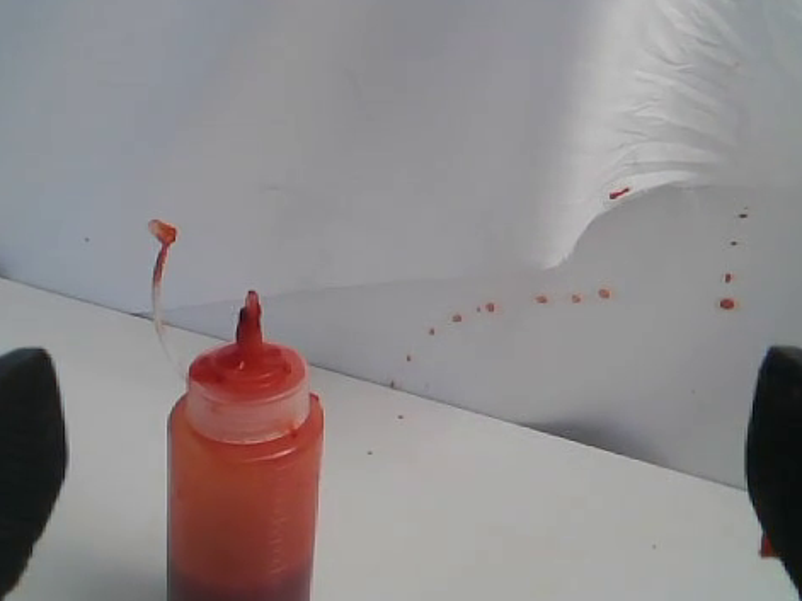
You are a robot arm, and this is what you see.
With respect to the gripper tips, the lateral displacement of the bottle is 0.063 meters left.
